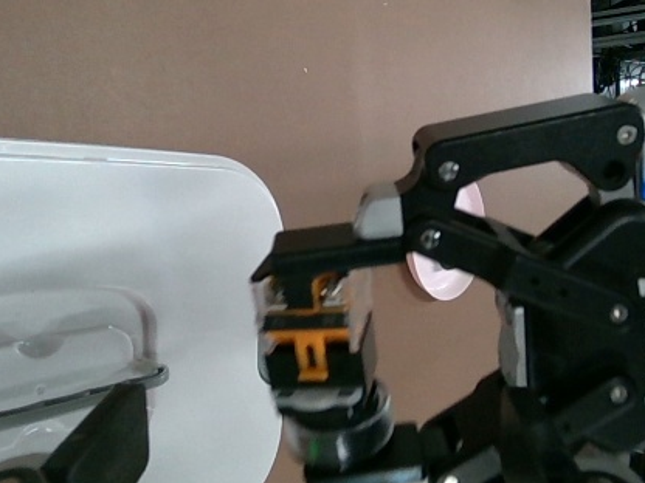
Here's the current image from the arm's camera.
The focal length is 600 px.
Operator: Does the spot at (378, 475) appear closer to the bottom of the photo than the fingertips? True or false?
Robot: True.
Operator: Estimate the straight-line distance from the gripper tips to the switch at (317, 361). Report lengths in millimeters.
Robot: 18
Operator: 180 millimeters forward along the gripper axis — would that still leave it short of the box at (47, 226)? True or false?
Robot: False.
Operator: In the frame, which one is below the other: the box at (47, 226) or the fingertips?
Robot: The fingertips.
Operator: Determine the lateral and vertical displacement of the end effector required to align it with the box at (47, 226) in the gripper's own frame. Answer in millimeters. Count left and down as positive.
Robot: (+143, -34)
